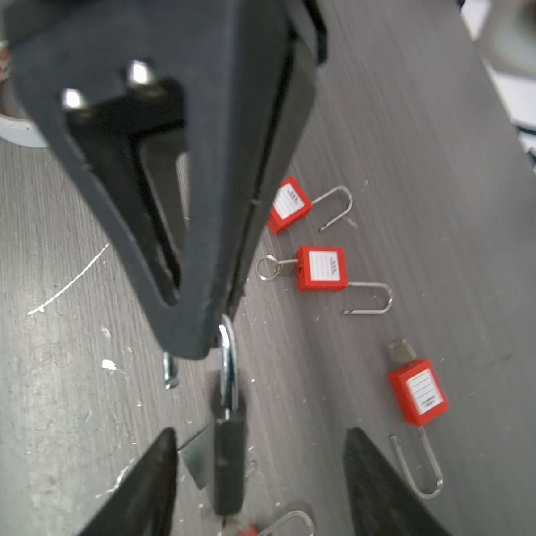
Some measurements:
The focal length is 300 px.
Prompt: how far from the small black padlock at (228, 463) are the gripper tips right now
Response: Roughly 0.6 inches

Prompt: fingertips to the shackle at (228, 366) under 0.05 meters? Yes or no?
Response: Yes

